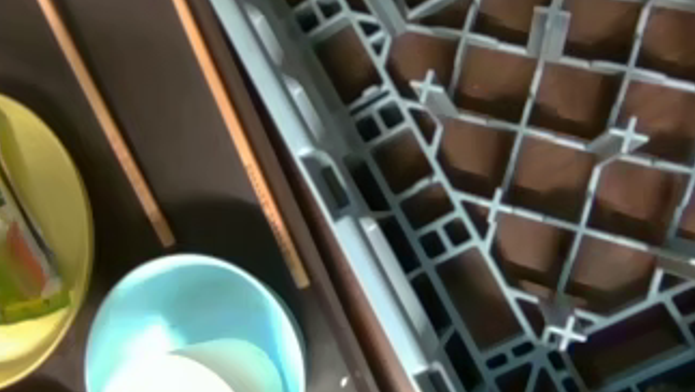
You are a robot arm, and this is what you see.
**Question:** What's the distance from my viewpoint to the surface at (642, 9)? Use a full sentence.
**Answer:** The camera sees the surface at (642, 9) at a depth of 33 centimetres.

**Question:** From the camera, how far is the surface at (35, 89)? Use a full sentence.
**Answer:** Measured from the camera, the surface at (35, 89) is 42 centimetres away.

**Question:** i need the depth for the surface at (218, 29)
Use a full sentence.
**Answer:** The estimated depth of the surface at (218, 29) from the camera is 39 centimetres.

**Question:** the camera and the surface at (31, 199) less than 20 centimetres apart? Write 1 for yes and 0 for no.
**Answer:** 0

**Question:** What distance is the surface at (67, 197) from the camera at? Use a full sentence.
**Answer:** The depth of the surface at (67, 197) is 41 centimetres.

**Question:** What depth does the camera see the surface at (498, 248) at? Use a full sentence.
**Answer:** The surface at (498, 248) has a depth from the camera of 35 centimetres.

